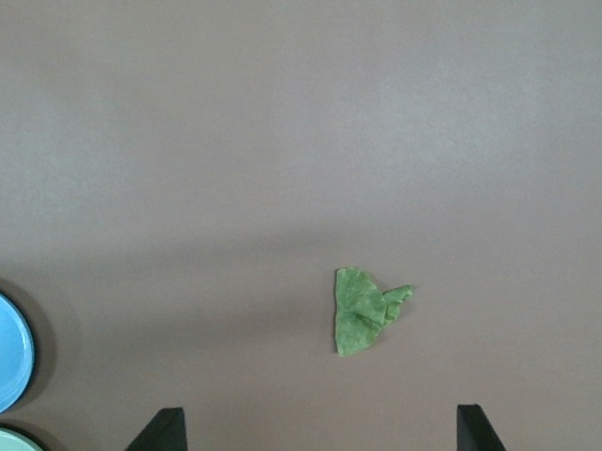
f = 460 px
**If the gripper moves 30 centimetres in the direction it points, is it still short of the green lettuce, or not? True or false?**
True.

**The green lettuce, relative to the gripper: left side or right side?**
Right.

